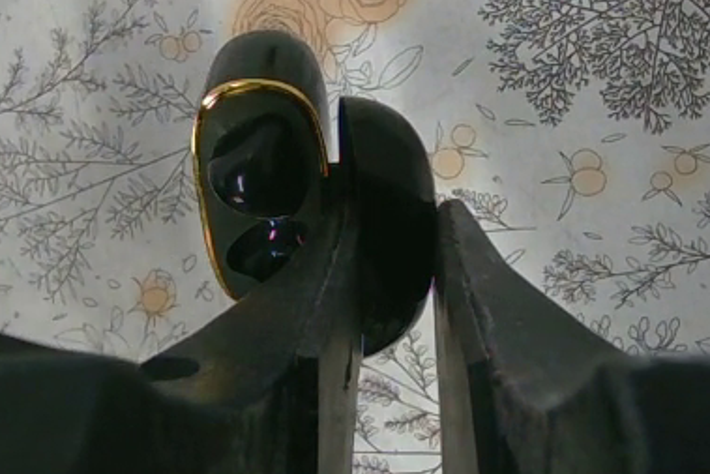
Quick one: depth of the tiny dark earbud seen at x=259, y=165?
5 inches
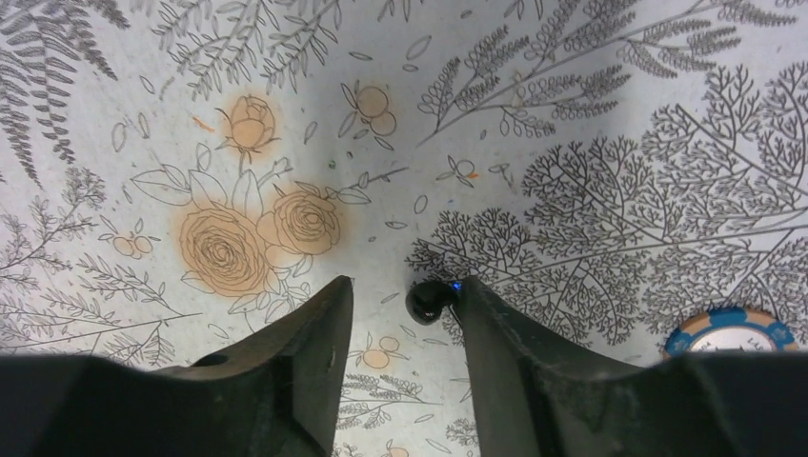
Quick one: depth of the flower-printed cloth?
6 inches
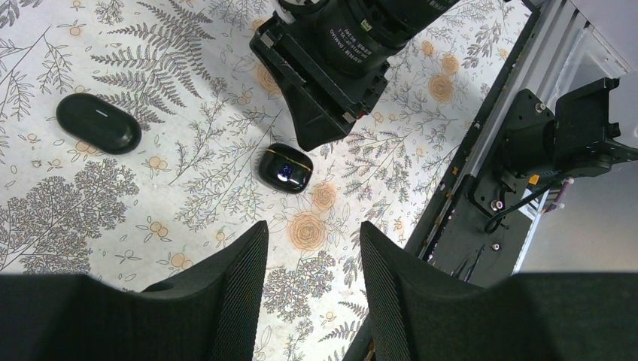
Quick one: depth of the glossy black pebble case seen at x=92, y=119?
11 inches
